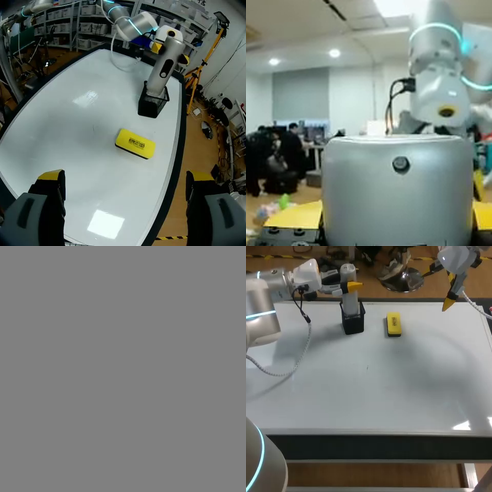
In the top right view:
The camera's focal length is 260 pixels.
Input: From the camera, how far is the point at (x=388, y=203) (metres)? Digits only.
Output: 0.075
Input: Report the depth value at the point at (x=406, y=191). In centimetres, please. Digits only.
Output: 7.5
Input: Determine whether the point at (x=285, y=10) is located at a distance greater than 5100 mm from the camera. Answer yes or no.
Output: no
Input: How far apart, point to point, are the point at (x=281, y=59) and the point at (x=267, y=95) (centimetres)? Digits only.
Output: 126.6
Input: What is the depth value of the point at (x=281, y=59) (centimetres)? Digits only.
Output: 492.2
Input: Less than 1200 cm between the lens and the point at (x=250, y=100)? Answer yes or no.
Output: yes
